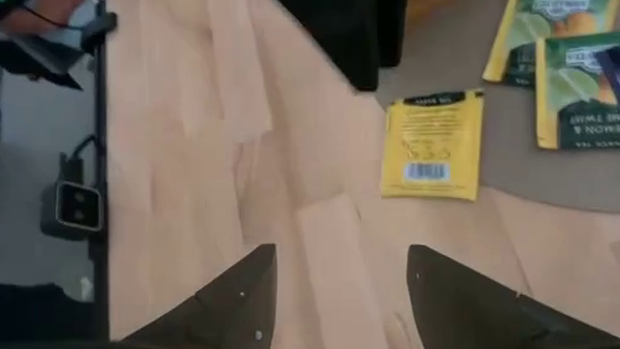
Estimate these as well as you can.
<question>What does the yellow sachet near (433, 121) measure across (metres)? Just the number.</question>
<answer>0.063</answer>
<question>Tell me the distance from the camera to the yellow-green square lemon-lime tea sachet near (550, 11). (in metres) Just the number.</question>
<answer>0.266</answer>
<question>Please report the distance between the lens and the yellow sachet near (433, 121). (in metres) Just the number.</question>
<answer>0.278</answer>
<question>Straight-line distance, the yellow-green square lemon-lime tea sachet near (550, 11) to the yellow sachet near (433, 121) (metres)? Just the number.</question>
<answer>0.104</answer>
